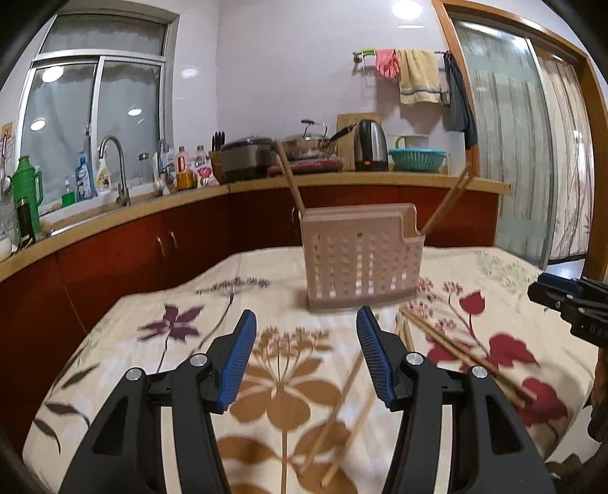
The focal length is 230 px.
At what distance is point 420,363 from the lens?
0.232ft

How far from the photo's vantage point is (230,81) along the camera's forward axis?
4.437 ft

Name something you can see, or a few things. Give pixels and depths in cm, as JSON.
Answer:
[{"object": "flowery cloth", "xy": [182, 342], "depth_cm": 28.8}, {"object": "pink basket", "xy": [361, 258], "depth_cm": 31.3}]

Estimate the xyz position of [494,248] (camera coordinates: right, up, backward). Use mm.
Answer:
(552, 21, -511)

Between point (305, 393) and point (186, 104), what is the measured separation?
5.822 ft

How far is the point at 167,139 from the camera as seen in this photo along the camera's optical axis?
1218 mm

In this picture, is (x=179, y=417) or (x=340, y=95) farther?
(x=340, y=95)

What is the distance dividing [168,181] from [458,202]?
1.39 meters

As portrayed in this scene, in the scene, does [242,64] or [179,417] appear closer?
[179,417]

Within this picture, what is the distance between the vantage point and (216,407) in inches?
2.39

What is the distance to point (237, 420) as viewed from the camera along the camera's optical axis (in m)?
0.18

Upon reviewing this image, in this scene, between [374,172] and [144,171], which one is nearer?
[374,172]

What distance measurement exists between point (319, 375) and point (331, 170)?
948 millimetres

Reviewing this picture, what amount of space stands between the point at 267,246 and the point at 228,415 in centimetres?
86.4

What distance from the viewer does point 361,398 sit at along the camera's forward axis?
0.20m

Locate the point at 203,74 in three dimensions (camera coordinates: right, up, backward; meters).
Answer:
(-0.786, 1.403, -1.257)

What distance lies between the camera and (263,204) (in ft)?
3.12

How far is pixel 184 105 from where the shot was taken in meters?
1.21
